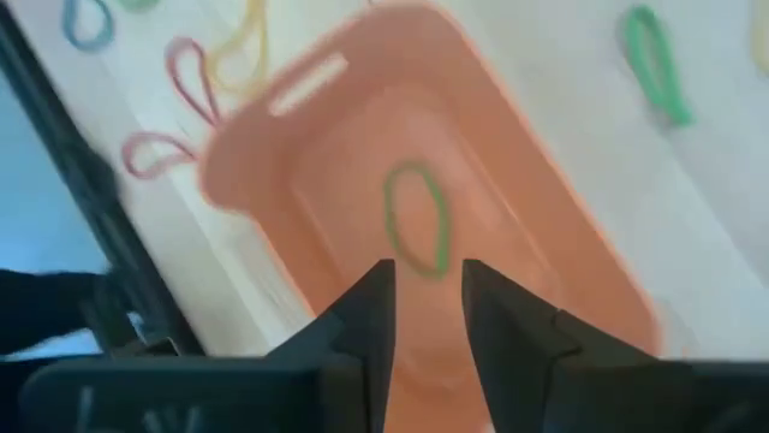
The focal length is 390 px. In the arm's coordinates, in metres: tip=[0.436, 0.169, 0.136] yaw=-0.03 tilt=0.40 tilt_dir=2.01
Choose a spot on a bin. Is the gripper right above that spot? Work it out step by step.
Bin: pixel (482, 241)
Where the gripper would land: (440, 243)
Error right in the image ~ 0.025 m
Error up in the image ~ 0.002 m
Image right, in the arm's axes = (cos(yaw), sin(yaw)) = (cos(-0.03), sin(-0.03)) = (1.000, -0.030)
Image up, in the arm's axes = (-sin(yaw), cos(yaw)) = (0.030, 1.000)
Move = error right * image right + error up * image up = 0.025 * (1.000, -0.030) + 0.002 * (0.030, 1.000) = (0.025, 0.001) m
Target = tip + move = (0.436, 0.169) + (0.025, 0.001) = (0.461, 0.170) m
Distance to move = sqrt(0.025**2 + 0.001**2) = 0.025 m
Lined up (within 0.02 m)? 0.025 >= 0.02, so no
